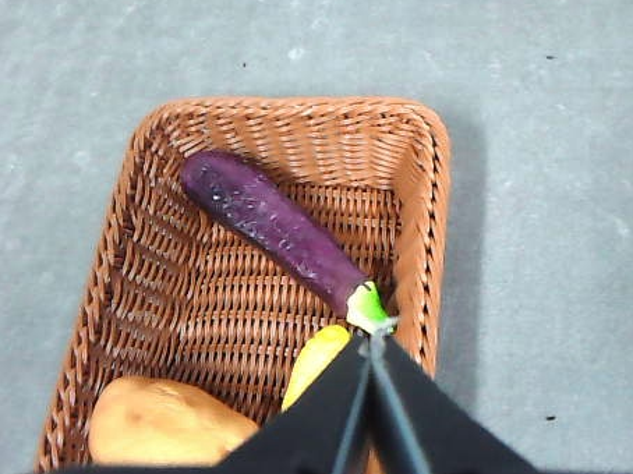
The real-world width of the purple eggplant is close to 3.1cm.
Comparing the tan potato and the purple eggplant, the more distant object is the purple eggplant.
